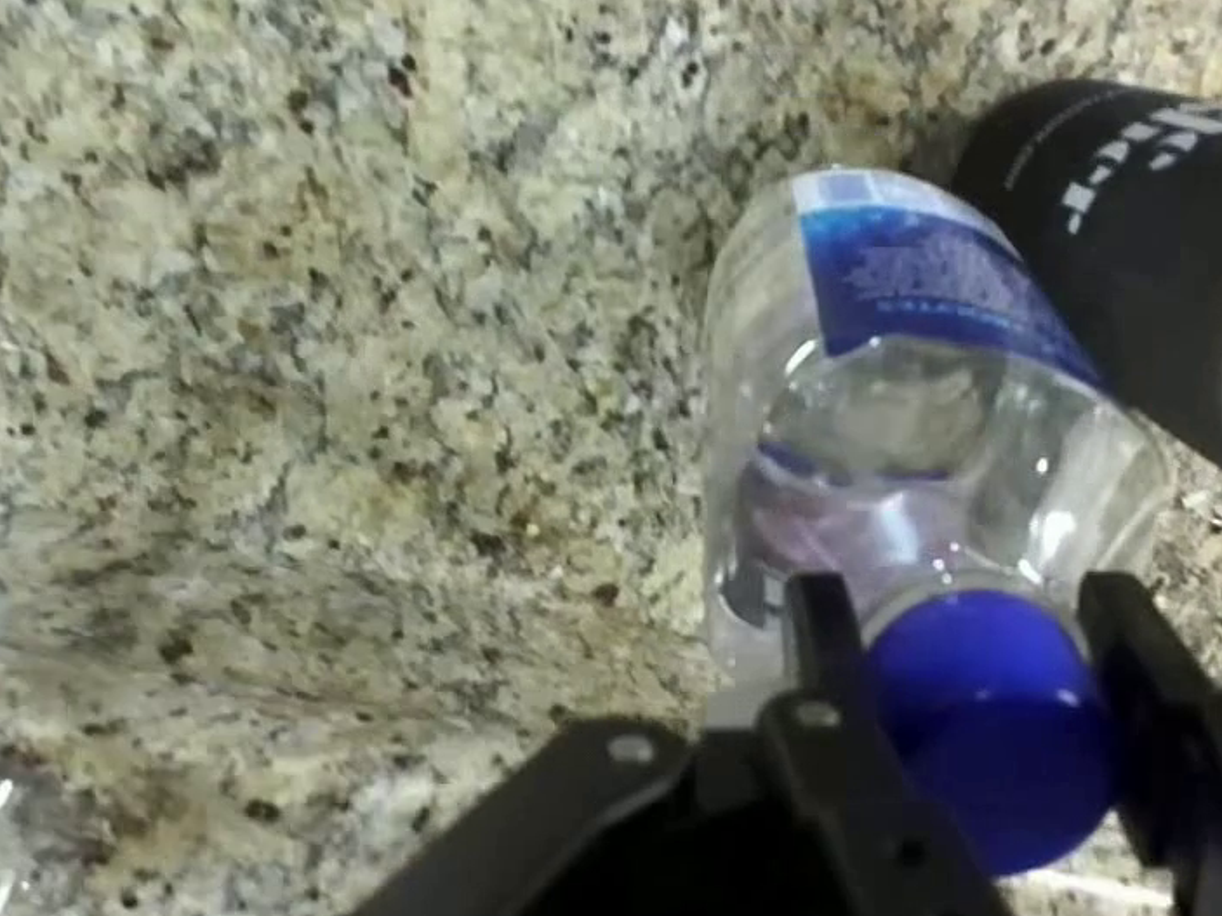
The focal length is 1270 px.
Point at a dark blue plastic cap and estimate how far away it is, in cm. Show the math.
Position in the image: (986, 689)
Edges: (937, 599), (1065, 854)
Apparent size = √((1065 - 937)² + (854 - 599)²) = 285 px
Physical size ≈ 3.3 cm
Distance from the camera = focal length · physical size / apparent size = 1270 · 3.3 / 285 = 14.7 cm
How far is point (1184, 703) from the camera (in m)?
0.135
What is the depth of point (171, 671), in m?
0.298
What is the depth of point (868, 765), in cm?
11.8
